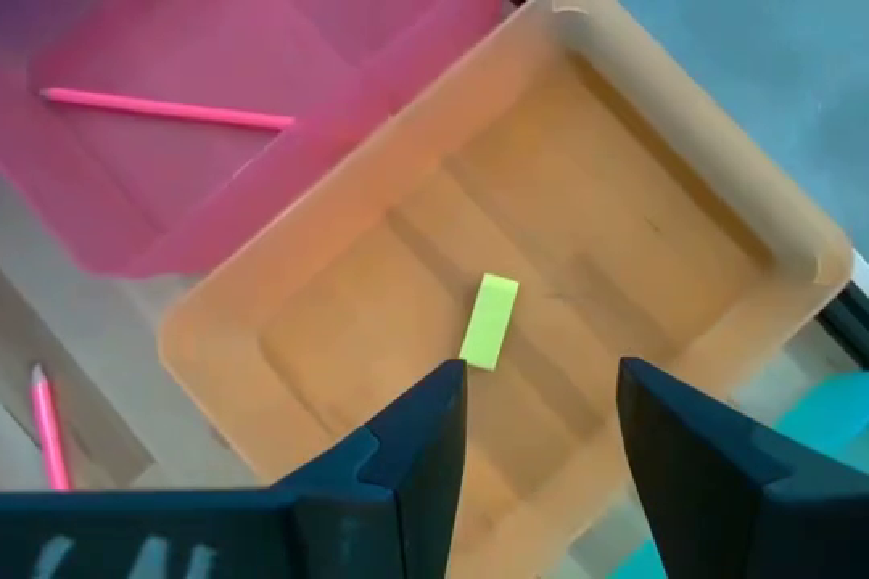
(1) camera to the translucent orange plastic bin distance pls
Answer in millimeters. Digits only.
Solution: 283
(2) What gripper opening do I need for the small yellow block eraser in millimeters? Digits only.
Solution: 20
(3) Estimate the physical length of the small yellow block eraser from the picture. Answer in millimeters. Digits only.
Solution: 50
